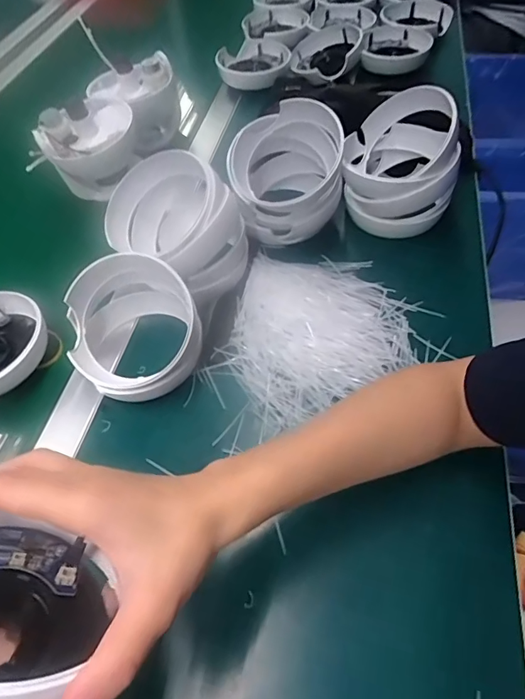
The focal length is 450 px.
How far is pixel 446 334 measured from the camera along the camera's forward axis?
42.6 centimetres

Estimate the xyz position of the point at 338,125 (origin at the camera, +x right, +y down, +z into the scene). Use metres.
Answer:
(0.077, -0.226, 0.453)

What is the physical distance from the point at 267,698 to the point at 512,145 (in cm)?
98.5

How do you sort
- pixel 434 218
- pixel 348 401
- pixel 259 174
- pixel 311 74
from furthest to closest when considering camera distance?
1. pixel 311 74
2. pixel 259 174
3. pixel 434 218
4. pixel 348 401

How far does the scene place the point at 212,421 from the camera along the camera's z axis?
39.5cm

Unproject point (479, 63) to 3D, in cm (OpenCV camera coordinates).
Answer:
(52.4, -69.1, 108.3)

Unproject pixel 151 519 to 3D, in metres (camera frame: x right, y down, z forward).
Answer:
(-0.051, 0.078, 0.207)

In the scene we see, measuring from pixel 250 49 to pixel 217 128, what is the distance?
0.437 feet

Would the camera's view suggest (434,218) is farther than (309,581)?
Yes

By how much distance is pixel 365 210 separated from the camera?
492mm

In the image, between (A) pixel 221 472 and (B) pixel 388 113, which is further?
(B) pixel 388 113

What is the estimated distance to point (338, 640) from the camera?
30.6cm

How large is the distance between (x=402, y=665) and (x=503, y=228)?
29.18 inches

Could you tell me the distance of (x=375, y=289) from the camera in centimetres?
46.6

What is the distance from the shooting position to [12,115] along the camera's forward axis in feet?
2.049

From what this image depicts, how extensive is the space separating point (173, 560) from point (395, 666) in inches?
7.76

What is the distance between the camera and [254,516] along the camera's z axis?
0.235m

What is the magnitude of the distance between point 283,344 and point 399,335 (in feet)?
0.366

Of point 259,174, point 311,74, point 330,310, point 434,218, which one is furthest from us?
point 311,74

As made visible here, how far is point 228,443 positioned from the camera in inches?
14.95

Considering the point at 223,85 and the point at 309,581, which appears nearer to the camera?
the point at 309,581

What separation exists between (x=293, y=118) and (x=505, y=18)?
1.047 metres

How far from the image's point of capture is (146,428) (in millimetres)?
395
